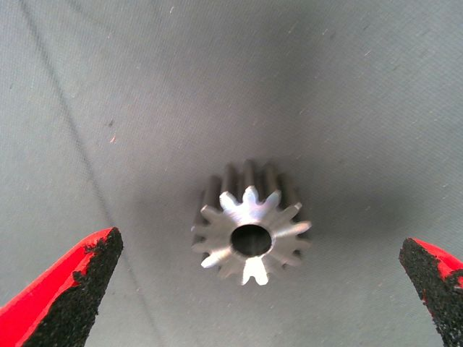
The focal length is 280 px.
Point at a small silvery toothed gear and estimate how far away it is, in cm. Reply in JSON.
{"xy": [240, 242], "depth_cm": 10.1}
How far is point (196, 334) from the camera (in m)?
0.157
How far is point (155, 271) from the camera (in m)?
0.138
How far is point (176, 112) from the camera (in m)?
0.103
